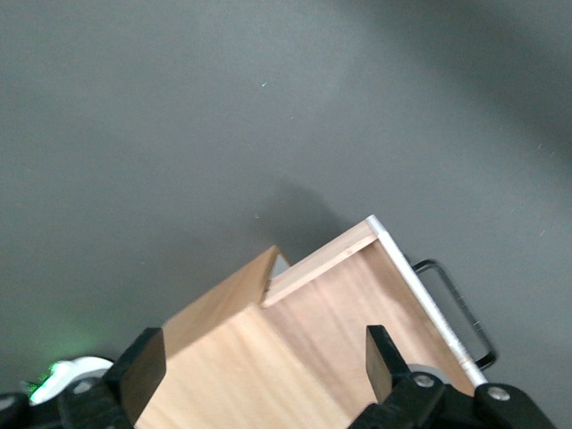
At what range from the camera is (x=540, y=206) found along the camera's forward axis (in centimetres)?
52.6

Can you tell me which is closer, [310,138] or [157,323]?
[310,138]

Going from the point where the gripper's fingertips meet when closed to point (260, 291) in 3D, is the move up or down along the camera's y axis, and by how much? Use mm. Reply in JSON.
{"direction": "down", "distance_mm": 27}

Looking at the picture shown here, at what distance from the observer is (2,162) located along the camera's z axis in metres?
0.595

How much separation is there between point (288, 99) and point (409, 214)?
0.260 meters

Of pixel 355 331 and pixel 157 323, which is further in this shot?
pixel 157 323

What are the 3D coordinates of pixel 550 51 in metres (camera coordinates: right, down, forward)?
(0.359, -0.230, 0.473)

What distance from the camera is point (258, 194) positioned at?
56.5 cm

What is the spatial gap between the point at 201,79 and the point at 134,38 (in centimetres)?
11.8

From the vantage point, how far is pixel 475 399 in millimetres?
100

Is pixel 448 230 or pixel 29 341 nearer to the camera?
pixel 448 230

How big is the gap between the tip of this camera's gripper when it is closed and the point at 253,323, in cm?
22.6

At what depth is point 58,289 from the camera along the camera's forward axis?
0.650 meters

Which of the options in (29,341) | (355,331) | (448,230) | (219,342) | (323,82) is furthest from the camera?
(29,341)

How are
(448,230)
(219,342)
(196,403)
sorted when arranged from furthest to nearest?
(448,230) → (196,403) → (219,342)

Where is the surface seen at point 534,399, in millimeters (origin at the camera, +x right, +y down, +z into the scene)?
(436, 320, 609)

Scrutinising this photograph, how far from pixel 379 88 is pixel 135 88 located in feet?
1.232

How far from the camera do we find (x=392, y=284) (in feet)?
1.464

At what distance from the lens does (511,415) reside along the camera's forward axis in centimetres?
8.9

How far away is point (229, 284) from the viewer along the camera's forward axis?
21.80 inches

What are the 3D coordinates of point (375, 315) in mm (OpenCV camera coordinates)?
(117, 131, 463)

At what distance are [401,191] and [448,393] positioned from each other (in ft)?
1.533

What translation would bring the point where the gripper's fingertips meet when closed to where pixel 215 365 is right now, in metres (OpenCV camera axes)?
(-0.075, 0.110, 0.237)

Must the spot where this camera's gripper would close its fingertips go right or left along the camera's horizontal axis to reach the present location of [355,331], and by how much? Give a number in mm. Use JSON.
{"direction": "right", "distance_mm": 101}

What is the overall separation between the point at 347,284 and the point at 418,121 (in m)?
0.264

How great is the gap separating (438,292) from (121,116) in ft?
1.948

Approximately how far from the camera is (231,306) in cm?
42.5
